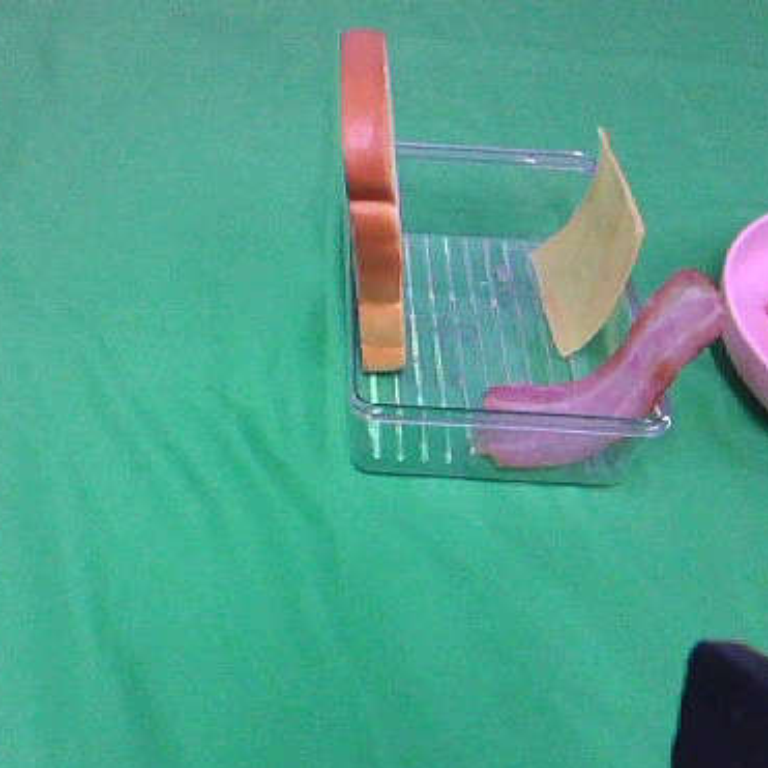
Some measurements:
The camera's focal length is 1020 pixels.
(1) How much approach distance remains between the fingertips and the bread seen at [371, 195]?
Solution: 0.334 metres.
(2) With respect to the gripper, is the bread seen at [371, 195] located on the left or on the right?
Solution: Right.
